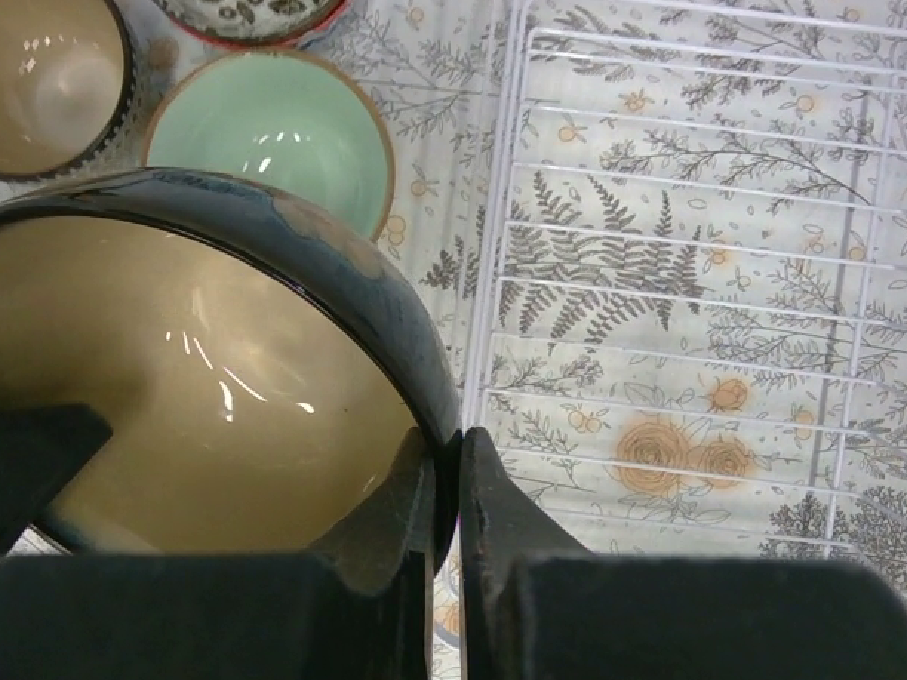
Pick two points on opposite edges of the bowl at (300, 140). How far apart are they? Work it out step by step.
Physical span ≈ 10.9 cm
Edge pixels: (173, 92), (393, 163)
Span in the image = √((393 - 173)² + (163 - 92)²) = 231 px
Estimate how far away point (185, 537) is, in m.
0.180
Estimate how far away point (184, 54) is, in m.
0.360
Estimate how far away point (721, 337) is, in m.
0.361
